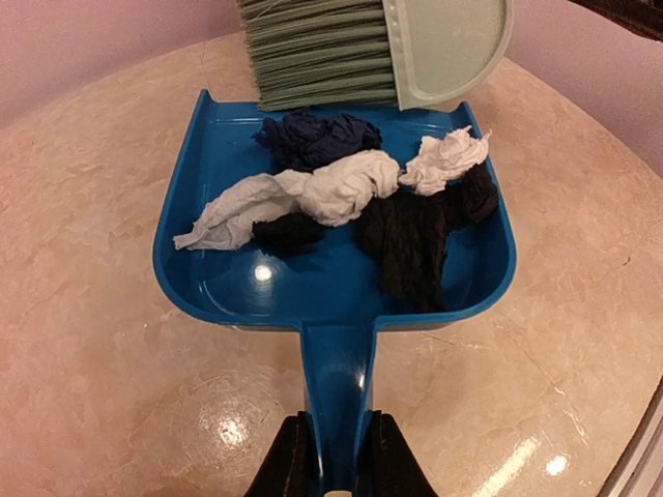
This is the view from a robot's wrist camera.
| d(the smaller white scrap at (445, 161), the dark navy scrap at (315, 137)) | 47 millimeters. |
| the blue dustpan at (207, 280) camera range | 119 millimeters. |
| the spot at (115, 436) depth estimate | 181 millimeters. |
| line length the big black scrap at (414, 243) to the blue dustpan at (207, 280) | 70 millimeters. |
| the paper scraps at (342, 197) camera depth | 115 millimeters. |
